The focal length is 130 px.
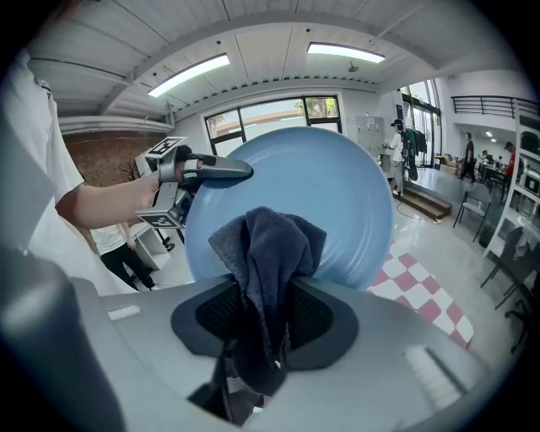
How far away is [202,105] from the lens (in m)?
2.368

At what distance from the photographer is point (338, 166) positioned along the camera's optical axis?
149mm

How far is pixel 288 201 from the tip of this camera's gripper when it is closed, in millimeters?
102

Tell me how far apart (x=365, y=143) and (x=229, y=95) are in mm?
3319

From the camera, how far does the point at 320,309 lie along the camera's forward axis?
6.0 centimetres

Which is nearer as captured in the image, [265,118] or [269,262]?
[269,262]

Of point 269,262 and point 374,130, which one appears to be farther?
point 374,130

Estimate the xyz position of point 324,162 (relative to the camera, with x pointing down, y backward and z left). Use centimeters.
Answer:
(-6.7, -16.0, -7.8)

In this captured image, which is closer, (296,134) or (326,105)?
(296,134)

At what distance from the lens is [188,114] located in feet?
8.011

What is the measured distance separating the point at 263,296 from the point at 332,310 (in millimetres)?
52

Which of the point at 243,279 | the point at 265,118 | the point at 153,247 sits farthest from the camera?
the point at 265,118

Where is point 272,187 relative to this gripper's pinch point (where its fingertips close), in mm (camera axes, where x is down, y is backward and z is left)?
(-89, -81, -15)

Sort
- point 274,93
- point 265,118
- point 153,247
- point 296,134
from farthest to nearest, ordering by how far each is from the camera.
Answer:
point 265,118
point 274,93
point 153,247
point 296,134

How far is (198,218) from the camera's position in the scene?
0.587 ft

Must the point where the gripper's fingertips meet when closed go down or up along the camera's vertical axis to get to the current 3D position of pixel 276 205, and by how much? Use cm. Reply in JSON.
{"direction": "up", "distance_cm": 6.2}

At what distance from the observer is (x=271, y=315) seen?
86 millimetres

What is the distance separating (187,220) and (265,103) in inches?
143.50

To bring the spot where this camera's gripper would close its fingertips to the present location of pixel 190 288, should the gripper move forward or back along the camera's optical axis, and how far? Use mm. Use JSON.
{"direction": "back", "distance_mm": 39}

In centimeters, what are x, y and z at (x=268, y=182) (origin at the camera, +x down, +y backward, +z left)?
(-4.4, -19.1, -0.3)

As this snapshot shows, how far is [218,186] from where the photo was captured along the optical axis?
0.648 ft

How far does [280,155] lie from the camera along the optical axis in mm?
191

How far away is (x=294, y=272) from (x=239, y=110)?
372.0 cm

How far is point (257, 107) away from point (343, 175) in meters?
3.601

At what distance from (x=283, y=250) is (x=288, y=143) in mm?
166

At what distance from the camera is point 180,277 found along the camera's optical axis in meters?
1.612

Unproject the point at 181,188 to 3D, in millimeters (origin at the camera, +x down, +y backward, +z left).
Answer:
(-32, -159, 120)
